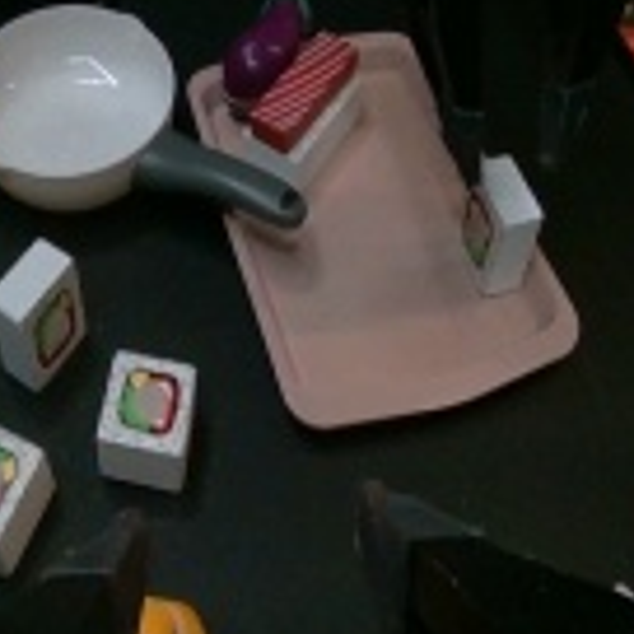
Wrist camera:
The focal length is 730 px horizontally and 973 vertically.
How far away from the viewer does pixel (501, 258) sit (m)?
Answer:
Measured from the camera, pixel (501, 258) is 0.416 metres away.
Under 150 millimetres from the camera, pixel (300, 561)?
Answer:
no
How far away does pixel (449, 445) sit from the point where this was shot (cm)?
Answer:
From the viewpoint of this photo, pixel (449, 445) is 37.7 centimetres away.
